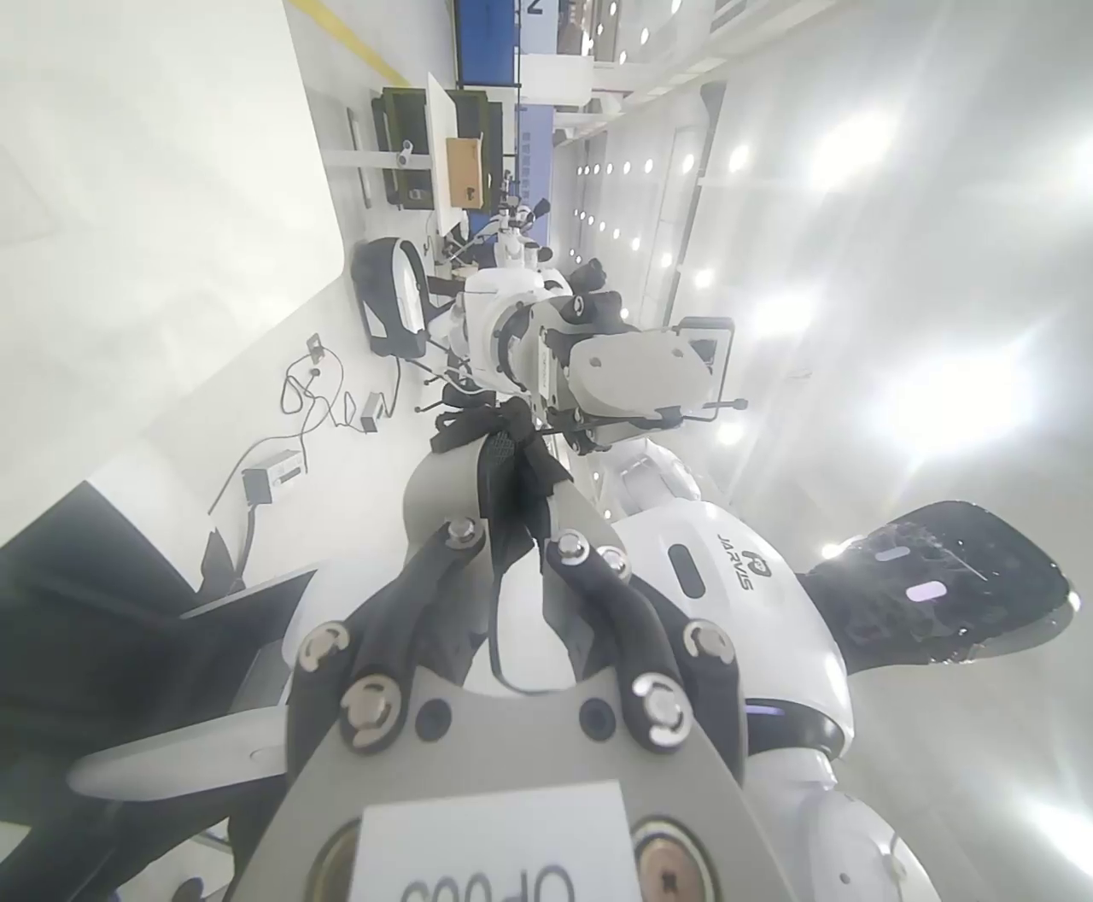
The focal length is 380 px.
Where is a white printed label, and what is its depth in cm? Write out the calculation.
Location: (559, 844)
Opposite edges: (359, 841), (630, 841)
Apparent size = 630 - 359 = 271 px
Actual size ≈ 3.3 cm
Depth = focal length · actual size / apparent size = 380 · 3.3 / 271 = 4.6 cm
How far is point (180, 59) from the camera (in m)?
0.325
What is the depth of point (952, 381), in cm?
292.9
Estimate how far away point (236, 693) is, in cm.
64.1
